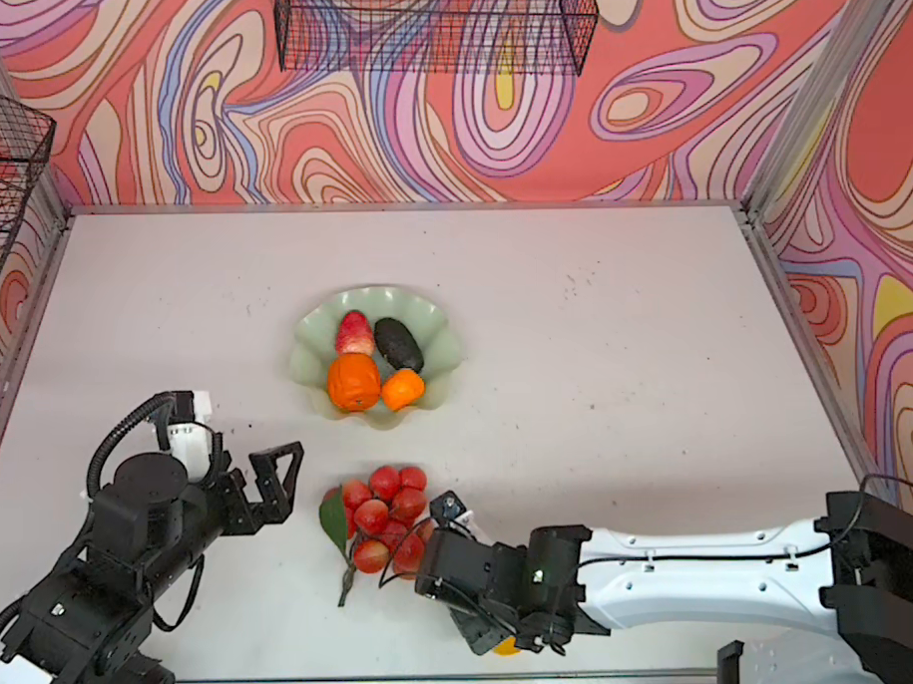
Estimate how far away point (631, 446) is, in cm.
96.4
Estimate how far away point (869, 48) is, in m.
1.009
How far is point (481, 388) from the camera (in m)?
1.024
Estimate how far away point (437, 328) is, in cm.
101.9
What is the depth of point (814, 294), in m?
1.128
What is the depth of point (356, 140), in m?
1.182
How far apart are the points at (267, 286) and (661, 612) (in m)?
0.739
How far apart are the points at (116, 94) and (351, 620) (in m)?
0.809
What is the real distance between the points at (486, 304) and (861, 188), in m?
0.545
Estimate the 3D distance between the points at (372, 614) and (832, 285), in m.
0.814
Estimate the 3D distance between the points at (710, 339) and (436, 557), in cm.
62.7
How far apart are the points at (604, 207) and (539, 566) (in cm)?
82.6
